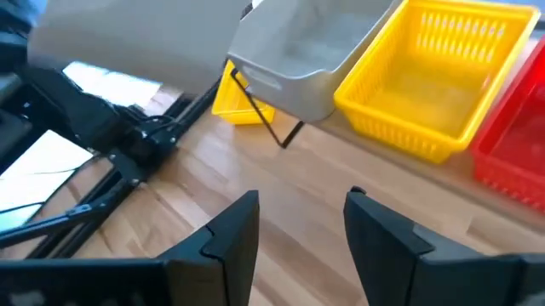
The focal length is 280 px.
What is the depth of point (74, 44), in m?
0.205
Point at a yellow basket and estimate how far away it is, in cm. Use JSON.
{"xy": [417, 92], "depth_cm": 30.3}
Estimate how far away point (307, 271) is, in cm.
38.8
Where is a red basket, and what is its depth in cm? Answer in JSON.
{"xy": [507, 148], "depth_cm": 25.9}
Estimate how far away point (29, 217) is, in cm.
62.4
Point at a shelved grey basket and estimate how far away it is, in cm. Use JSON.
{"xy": [303, 38], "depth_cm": 42.0}
